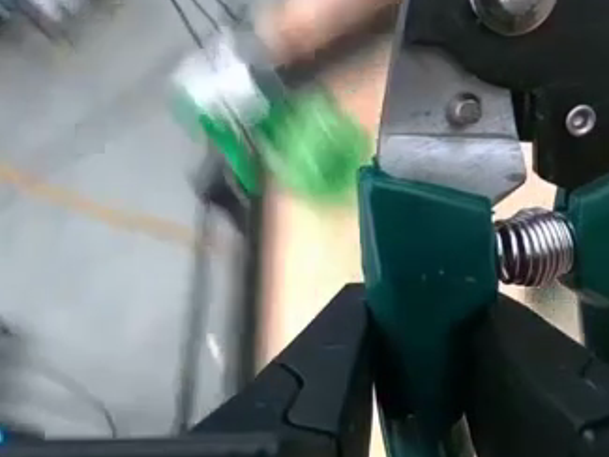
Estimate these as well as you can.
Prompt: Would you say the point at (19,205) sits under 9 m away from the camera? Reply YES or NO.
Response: YES

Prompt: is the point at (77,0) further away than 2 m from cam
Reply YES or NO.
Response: YES

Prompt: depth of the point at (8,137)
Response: Roughly 4.39 m from the viewpoint.

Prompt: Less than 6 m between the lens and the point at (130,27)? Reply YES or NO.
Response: YES

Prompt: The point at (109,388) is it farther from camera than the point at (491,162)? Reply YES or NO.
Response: YES

